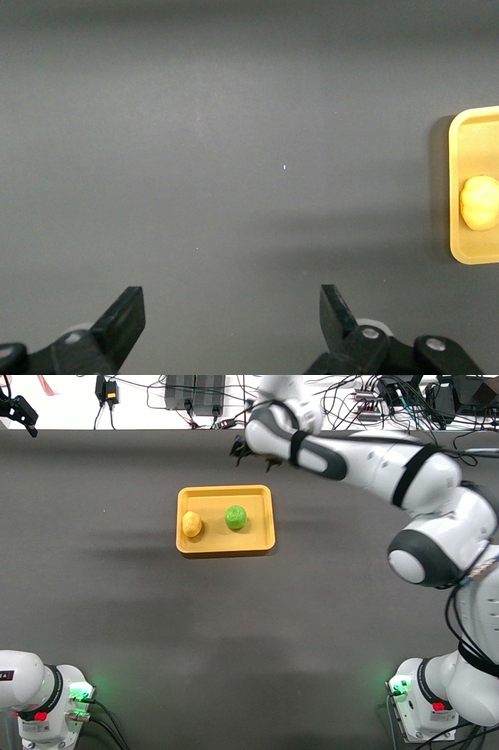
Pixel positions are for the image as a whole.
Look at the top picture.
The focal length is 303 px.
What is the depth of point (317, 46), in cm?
50.6
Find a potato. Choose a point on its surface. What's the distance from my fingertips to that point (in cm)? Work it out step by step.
Where the fingertips would meet: pixel (232, 305), depth ≈ 16.4 cm
Potato: pixel (480, 201), depth ≈ 48.6 cm
Ahead = object depth - fingertip depth = 48.6 - 16.4 = 32.2 cm
Right of the fingertips ≈ 38.2 cm
Down from the fingertips ≈ -4.6 cm
Total distance = sqrt(ahead^2 + right^2 + down^2) = sqrt(32.2^2 + 38.2^2 + (-4.6)^2) = 50.2 cm
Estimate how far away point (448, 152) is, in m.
0.498
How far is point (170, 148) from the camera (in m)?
0.538
